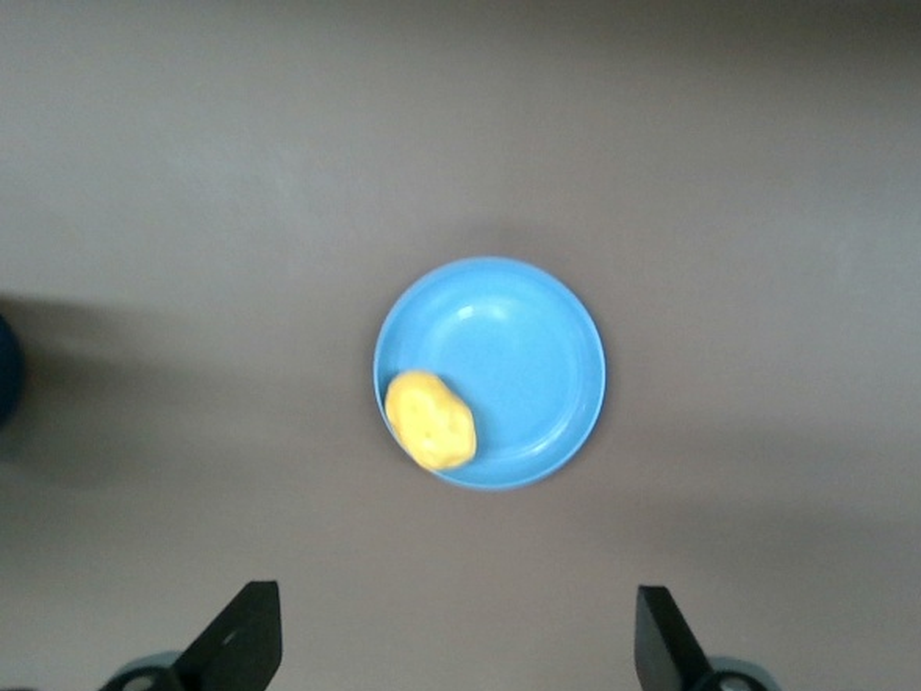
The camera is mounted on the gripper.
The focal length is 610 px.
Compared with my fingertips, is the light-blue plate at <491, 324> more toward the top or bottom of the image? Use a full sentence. The light-blue plate at <491, 324> is closer to the top edge than the fingertips.
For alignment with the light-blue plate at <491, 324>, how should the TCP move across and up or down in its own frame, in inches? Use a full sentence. To center the light-blue plate at <491, 324> on the tool axis, the gripper moves 0.1 in to the right and 2.5 in up.
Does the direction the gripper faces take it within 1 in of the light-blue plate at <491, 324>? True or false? False
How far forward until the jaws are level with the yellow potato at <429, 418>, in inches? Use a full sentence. Along the tool axis, the yellow potato at <429, 418> sits beyond the tool tip by 13.1 in.
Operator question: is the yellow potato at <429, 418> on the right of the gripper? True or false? False
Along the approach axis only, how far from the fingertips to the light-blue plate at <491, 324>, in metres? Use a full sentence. The remaining forward travel before the fingers are even with the light-blue plate at <491, 324> is 0.376 m.
